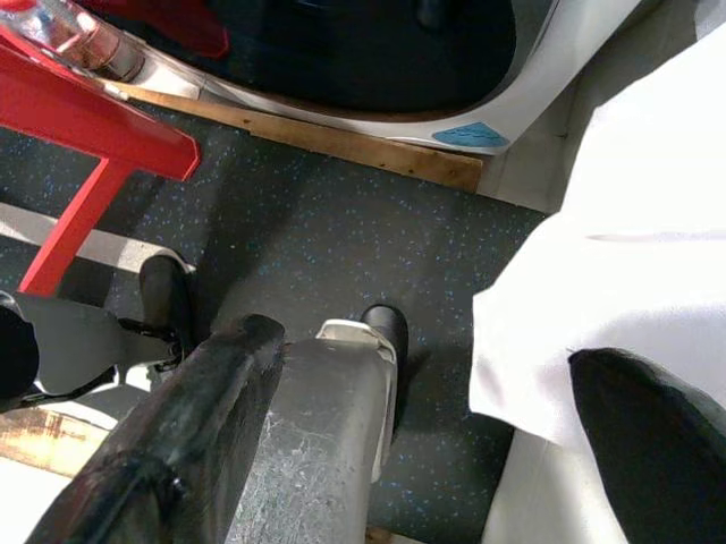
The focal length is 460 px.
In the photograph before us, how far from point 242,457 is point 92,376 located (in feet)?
1.34

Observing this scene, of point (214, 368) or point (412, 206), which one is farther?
point (412, 206)

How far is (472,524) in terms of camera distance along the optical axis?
2.001 feet

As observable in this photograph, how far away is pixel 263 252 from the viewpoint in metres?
0.65

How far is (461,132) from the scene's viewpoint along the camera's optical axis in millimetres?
597

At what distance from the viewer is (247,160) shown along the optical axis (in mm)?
666

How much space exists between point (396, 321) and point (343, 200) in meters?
0.19

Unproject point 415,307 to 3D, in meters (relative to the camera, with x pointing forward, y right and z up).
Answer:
(0.629, 0.072, -0.057)

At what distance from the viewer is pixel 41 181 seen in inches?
27.31

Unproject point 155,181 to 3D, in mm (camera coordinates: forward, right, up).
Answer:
(676, -306, 125)

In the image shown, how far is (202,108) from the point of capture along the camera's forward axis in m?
0.72

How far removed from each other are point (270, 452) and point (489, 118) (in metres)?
0.49

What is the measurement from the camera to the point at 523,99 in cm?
46.6

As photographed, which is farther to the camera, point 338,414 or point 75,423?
point 75,423

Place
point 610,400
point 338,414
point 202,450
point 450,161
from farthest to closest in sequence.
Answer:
point 450,161 → point 338,414 → point 610,400 → point 202,450

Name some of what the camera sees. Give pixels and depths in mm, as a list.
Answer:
- dark speckled floor (295, 228): 652 mm

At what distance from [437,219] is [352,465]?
0.52 meters

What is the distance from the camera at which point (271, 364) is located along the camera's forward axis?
0.286 feet
